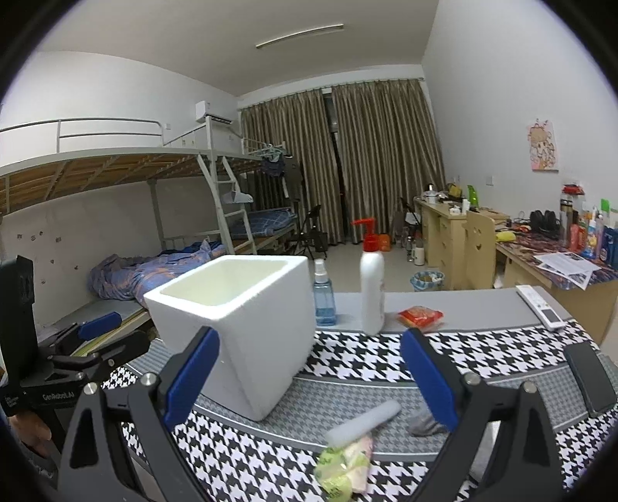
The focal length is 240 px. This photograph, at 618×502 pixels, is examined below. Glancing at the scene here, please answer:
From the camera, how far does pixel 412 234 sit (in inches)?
117.34

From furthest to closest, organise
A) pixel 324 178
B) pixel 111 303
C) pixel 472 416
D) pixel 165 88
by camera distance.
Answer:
pixel 324 178 > pixel 165 88 > pixel 111 303 > pixel 472 416

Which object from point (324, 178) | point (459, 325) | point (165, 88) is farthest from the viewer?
point (324, 178)

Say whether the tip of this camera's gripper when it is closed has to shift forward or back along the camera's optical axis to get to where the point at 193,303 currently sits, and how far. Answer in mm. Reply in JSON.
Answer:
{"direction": "forward", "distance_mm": 98}

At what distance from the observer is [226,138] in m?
3.532

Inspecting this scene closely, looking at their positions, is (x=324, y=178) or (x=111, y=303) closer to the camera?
(x=111, y=303)

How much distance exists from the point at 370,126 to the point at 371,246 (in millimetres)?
3699

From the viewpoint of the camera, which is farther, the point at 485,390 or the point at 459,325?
the point at 459,325

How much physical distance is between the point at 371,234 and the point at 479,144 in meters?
2.340

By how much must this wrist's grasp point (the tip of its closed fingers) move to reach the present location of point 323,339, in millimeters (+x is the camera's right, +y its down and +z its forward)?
(25, 101, 281)

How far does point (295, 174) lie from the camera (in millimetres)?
3620

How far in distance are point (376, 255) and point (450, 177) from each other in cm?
336.4

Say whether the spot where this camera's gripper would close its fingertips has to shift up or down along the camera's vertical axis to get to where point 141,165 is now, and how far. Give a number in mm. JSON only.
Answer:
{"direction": "up", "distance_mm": 840}

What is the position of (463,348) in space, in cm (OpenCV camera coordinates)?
(25.1, 13.9, 30.6)

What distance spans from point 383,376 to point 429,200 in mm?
2629

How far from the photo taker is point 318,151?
3.624m

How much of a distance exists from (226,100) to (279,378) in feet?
15.283

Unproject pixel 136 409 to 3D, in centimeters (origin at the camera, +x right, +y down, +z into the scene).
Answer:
(-5.6, 4.8, 5.0)

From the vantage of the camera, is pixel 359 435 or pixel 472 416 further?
pixel 359 435

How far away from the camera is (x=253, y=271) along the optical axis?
37.0 centimetres

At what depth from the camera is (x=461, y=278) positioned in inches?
62.58

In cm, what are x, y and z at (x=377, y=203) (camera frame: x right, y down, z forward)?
(110.7, -95.4, 363.8)

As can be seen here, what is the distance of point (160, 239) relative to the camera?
2.368 m

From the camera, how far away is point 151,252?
223.3 cm

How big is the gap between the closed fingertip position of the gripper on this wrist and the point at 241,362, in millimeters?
126

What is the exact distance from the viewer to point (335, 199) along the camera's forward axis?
3.803 meters

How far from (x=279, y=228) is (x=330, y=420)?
328.1 cm
